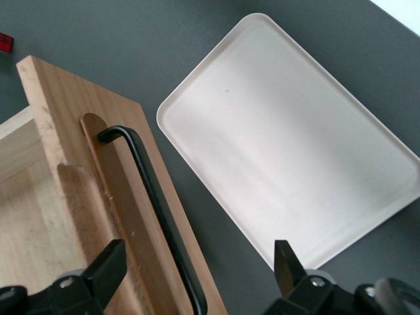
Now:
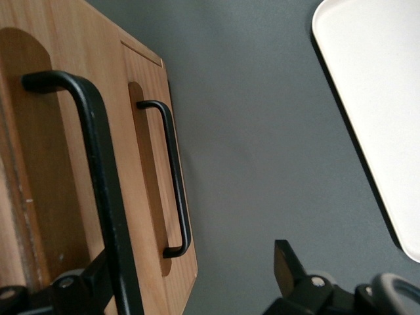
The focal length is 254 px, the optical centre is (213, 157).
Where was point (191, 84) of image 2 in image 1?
hidden
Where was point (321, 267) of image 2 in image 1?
[227, 303]
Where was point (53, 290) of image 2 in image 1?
on the gripper
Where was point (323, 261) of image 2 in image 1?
[226, 298]
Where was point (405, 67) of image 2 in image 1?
[226, 132]
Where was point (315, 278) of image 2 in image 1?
on the gripper
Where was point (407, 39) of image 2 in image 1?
[221, 113]
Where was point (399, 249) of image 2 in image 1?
hidden
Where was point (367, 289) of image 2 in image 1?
on the gripper
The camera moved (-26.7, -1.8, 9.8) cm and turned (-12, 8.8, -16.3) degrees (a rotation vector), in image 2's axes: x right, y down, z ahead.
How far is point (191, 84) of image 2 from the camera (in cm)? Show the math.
Match in image 1: hidden, so can't triangulate
Depth ≈ 37.7 cm
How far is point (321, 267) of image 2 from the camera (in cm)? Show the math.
Match in image 1: (227, 303)
Lens distortion: small
Corrected for the turn = (227, 303) rotated by (12, -8.8, 16.3) degrees = (157, 234)
Disparity in x = 157 − 321 = -164 px
Pixels from centre = 157 − 213 = -56 px
Depth = (focal length × move right − pixels from centre × move ahead) / disparity = (254 × (-26.7) − (-56) × 9.8) / (-164) = (-6781.8 − (-548.8)) / (-164) = -6233 / (-164) = 38.0 cm
